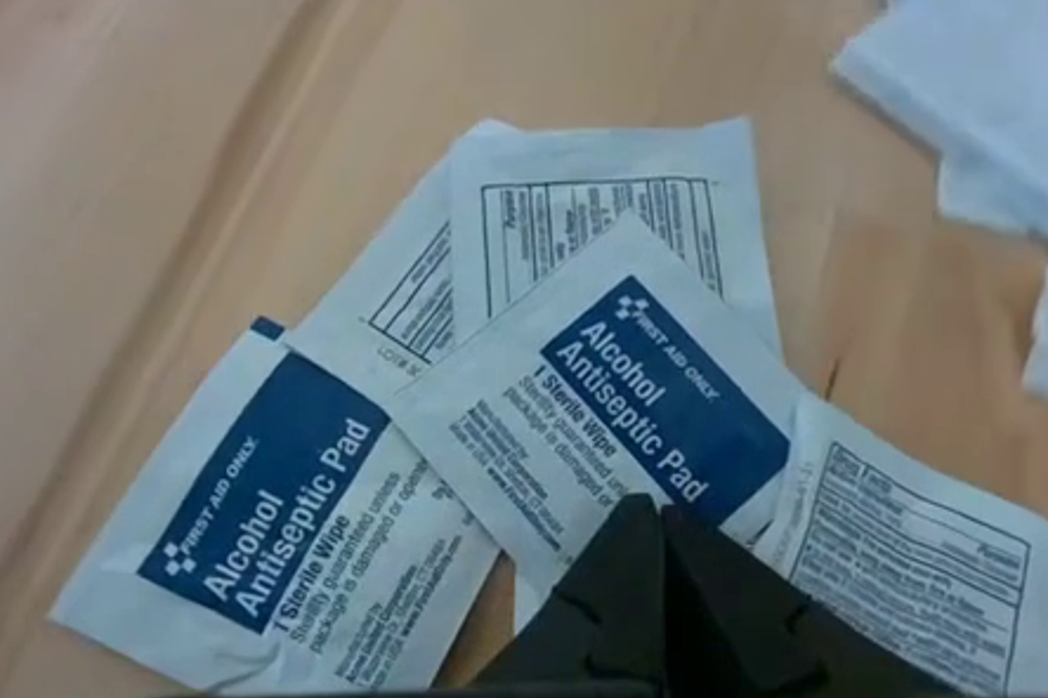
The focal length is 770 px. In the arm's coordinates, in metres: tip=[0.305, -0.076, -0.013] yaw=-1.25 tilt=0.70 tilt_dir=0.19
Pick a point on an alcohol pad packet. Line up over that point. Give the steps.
Alcohol pad packet: at (289, 562)
Spot straight below the gripper: (667, 535)
Gap right in the picture ~ -0.048 m
Gap up in the picture ~ -0.006 m
Picture right, in the arm's axes = (cos(yaw), sin(yaw)) = (cos(-1.25), sin(-1.25)) = (0.315, -0.949)
Picture up, in the arm's axes = (-sin(yaw), cos(yaw)) = (0.949, 0.315)
Move = gap right * picture right + gap up * picture up = -0.048 * (0.315, -0.949) + (-0.006) * (0.949, 0.315) = (-0.021, 0.044) m
New position = tip + move = (0.305, -0.076) + (-0.021, 0.044) = (0.284, -0.032) m
Distance to move = sqrt((-0.021)**2 + 0.044**2) = 0.049 m
Lined up before the move (within 0.02 m)? 0.049 >= 0.02, so no
